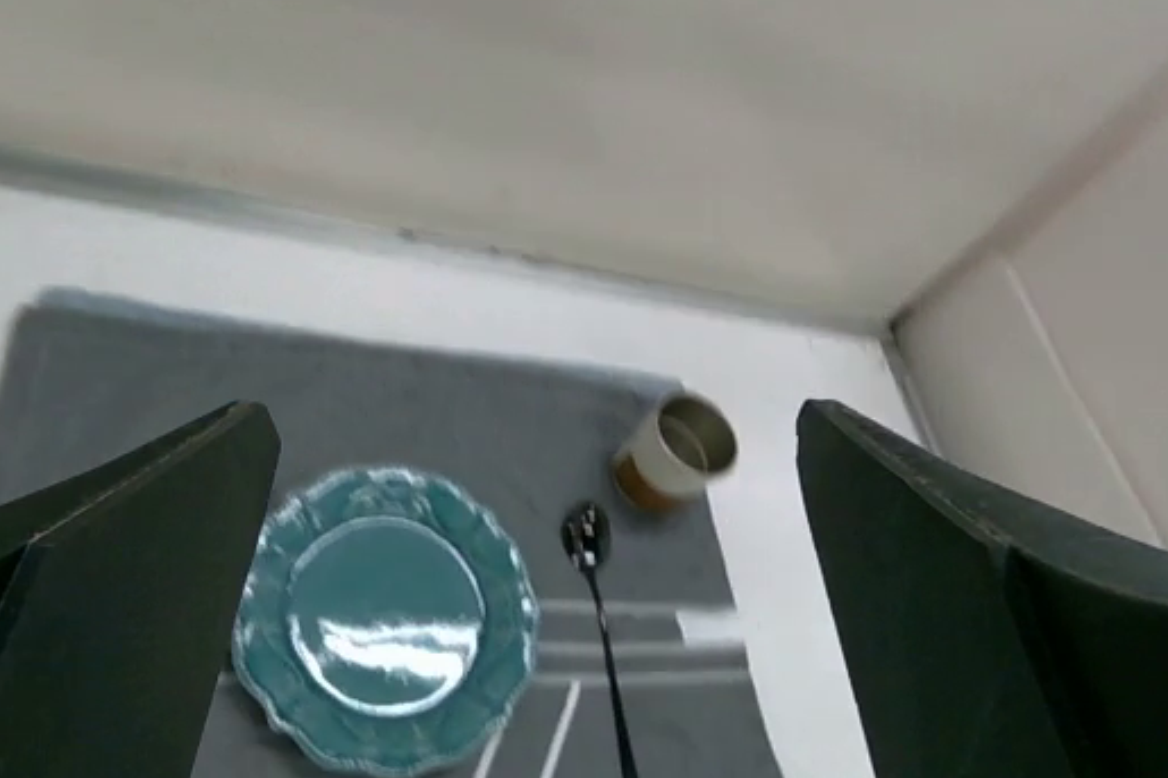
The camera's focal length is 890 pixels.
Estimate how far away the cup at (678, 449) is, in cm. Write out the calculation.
True size ≈ 10.4 cm
Edges: (626, 498), (720, 412)
Apparent size = √((720 − 626)² + (498 − 412)²) = 127 px
Depth = focal length × true size / apparent size = 890 × 10.4 / 127 = 72.9 cm
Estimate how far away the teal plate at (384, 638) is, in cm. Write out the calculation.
True size ≈ 20.1 cm
Edges: (352, 772), (427, 472)
Apparent size = √((427 − 352)² + (772 − 472)²) = 309 px
Depth = focal length × true size / apparent size = 890 × 20.1 / 309 = 57.9 cm
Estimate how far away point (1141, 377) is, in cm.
82.1
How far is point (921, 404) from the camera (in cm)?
101.6
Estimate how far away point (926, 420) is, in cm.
99.9
